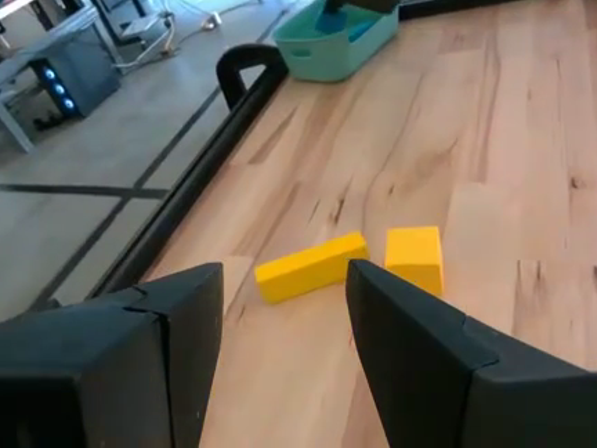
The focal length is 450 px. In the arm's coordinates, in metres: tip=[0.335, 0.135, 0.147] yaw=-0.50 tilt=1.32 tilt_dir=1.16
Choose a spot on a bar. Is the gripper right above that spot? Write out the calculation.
Bar: pixel (310, 267)
Spot straight below the gripper: below the picture
Offset right in the picture ≈ -0.010 m
Offset up in the picture ≈ 0.137 m
Picture right, in the arm's axes = (cos(yaw), sin(yaw)) = (cos(-0.50), sin(-0.50)) = (0.878, -0.479)
Picture up, in the arm's axes = (-sin(yaw), cos(yaw)) = (0.479, 0.878)
Move = offset right × picture right + offset up × picture up = -0.010 × (0.878, -0.479) + 0.137 × (0.479, 0.878) = (0.057, 0.125) m
Target = tip + move = (0.335, 0.135) + (0.057, 0.125) = (0.392, 0.260) m
Distance to move = √(0.057² + 0.125²) = 0.137 m
Lined up (within 0.02 m)? 0.137 ≥ 0.02, so no
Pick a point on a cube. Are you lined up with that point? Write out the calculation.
Cube: pixel (413, 255)
Spot straight below the gripper: below the picture
Offset right in the picture ≈ 0.052 m
Offset up in the picture ≈ 0.117 m
Picture right, in the arm's axes = (cos(yaw), sin(yaw)) = (cos(-0.50), sin(-0.50)) = (0.878, -0.479)
Picture up, in the arm's axes = (-sin(yaw), cos(yaw)) = (0.479, 0.878)
Move = offset right × picture right + offset up × picture up = 0.052 × (0.878, -0.479) + 0.117 × (0.479, 0.878) = (0.102, 0.078) m
Target = tip + move = (0.335, 0.135) + (0.102, 0.078) = (0.437, 0.213) m
Distance to move = √(0.102² + 0.078²) = 0.128 m
Lined up (within 0.02 m)? 0.128 ≥ 0.02, so no
